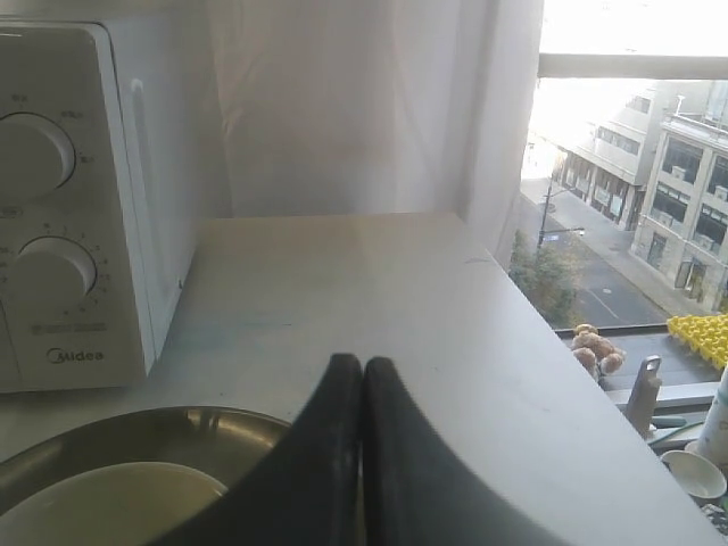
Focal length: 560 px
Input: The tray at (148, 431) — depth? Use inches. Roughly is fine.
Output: 14
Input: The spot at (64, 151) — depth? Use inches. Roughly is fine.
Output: 12
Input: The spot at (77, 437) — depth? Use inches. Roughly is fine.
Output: 14
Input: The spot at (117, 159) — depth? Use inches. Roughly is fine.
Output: 13
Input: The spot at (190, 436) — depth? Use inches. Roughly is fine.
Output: 14
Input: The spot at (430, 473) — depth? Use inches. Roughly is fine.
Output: 3
